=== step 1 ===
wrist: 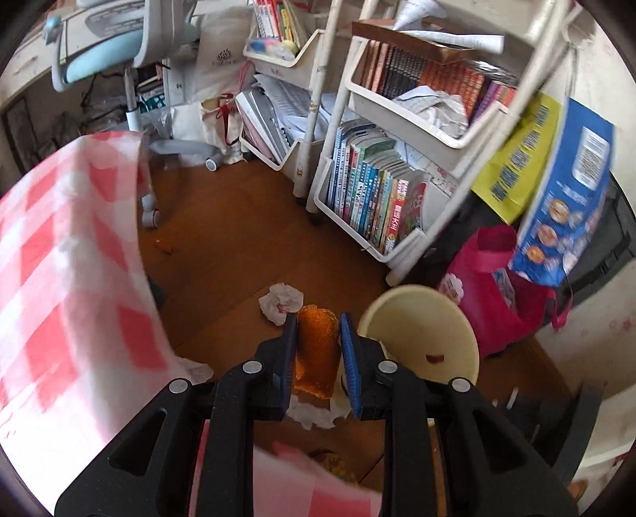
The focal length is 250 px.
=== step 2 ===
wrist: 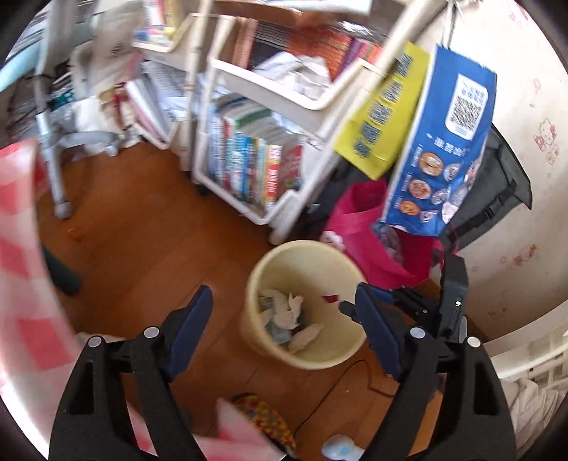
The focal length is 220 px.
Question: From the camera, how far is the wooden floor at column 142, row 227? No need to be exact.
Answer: 527 mm

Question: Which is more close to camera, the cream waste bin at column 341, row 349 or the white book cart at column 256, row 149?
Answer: the cream waste bin

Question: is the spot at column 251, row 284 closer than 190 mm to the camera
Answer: no

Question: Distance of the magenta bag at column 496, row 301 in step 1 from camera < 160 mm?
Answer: no

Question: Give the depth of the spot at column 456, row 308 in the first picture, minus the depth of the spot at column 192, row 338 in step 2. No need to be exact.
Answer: 281 mm

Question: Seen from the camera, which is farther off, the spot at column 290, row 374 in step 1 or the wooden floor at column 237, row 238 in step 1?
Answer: the wooden floor at column 237, row 238 in step 1

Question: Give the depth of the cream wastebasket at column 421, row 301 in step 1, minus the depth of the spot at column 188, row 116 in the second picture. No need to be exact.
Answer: -122 mm

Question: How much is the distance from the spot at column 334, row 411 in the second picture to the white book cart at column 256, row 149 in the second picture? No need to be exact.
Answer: 720 mm

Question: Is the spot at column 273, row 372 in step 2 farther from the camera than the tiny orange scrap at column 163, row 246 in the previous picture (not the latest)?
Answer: no

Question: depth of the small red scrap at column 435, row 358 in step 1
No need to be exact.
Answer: 402 mm

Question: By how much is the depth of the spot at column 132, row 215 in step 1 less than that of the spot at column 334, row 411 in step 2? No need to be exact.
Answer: 195 mm

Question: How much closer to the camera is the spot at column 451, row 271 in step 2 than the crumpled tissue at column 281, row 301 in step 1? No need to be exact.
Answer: 407 mm

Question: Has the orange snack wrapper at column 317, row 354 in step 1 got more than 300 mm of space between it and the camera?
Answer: no

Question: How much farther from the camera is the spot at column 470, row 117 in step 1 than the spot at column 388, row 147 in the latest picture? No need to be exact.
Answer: 54 mm

